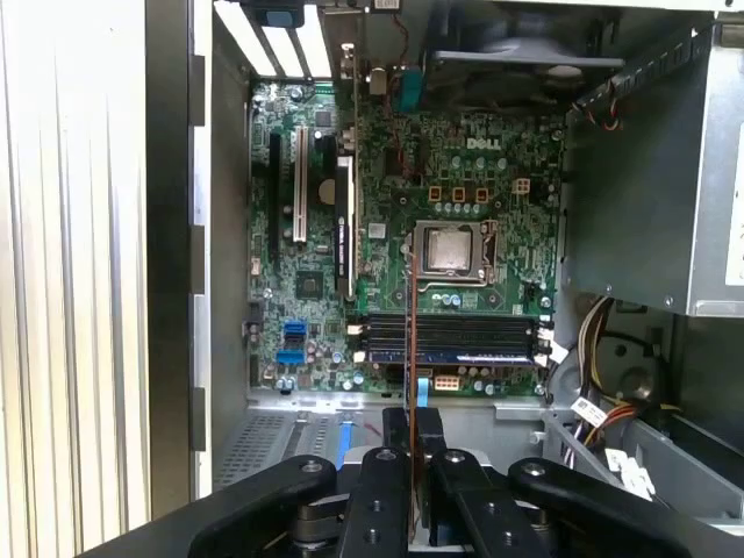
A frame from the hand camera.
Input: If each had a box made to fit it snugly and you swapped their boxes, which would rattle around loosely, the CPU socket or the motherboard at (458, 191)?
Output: the CPU socket
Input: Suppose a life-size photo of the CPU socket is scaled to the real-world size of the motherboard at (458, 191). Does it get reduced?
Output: no
